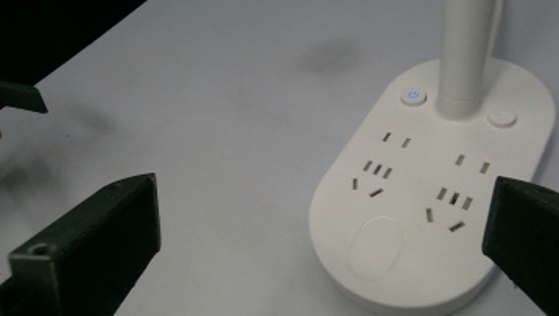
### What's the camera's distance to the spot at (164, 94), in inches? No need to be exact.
15 in

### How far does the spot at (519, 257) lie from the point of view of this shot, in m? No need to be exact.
0.08 m

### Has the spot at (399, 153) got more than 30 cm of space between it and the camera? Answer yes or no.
No

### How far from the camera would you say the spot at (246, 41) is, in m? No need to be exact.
0.39 m

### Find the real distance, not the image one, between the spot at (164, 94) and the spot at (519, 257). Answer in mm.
366 mm

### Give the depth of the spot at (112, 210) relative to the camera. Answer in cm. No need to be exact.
7 cm

